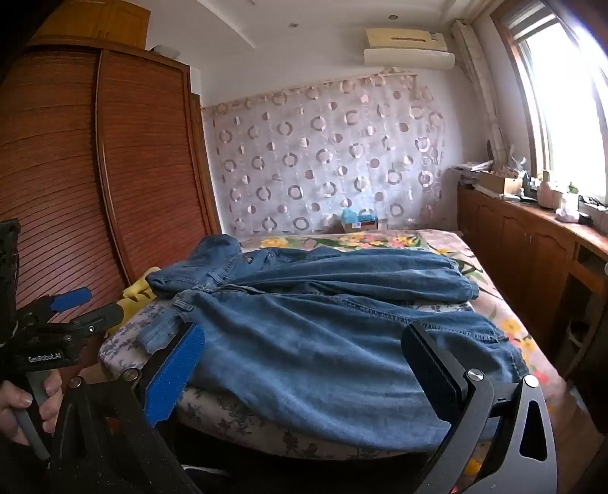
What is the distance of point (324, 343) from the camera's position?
181mm

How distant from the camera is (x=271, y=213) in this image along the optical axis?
2192 millimetres

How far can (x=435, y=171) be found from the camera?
1622 millimetres

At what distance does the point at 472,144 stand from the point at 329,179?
1.348 m

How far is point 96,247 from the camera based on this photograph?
28.70 inches

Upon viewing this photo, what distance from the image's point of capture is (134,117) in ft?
2.676

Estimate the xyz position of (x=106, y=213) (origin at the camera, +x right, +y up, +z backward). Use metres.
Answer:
(-0.838, 0.211, -0.770)

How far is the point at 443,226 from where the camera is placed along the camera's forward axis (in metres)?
1.741

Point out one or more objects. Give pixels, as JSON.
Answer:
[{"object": "brighter floral cover", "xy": [380, 239]}]

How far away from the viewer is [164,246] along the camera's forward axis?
1.125 metres

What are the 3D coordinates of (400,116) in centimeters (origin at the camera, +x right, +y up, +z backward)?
(84.2, 119.7, -156.4)

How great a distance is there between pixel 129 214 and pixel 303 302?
1072mm

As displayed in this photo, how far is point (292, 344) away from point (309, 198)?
196.8 centimetres

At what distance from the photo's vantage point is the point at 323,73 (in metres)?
1.602

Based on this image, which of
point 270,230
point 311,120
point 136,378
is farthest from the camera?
point 270,230

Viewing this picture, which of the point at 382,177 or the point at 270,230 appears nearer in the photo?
the point at 382,177

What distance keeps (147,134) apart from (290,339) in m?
1.311

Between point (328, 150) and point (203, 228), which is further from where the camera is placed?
point (328, 150)
